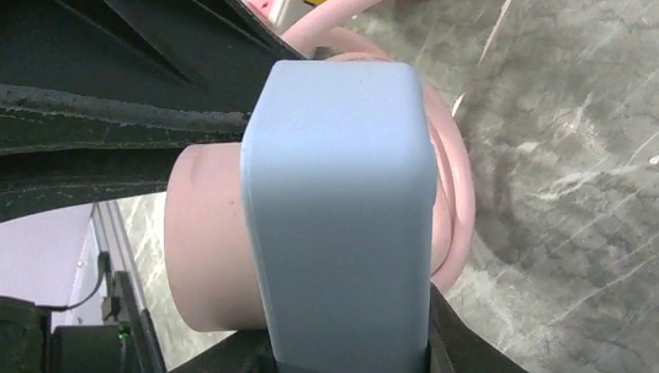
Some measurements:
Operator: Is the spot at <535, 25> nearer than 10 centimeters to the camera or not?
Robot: no
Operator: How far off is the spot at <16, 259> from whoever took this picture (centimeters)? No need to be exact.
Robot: about 75 centimeters
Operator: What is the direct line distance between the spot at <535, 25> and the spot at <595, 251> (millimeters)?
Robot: about 86 millimeters
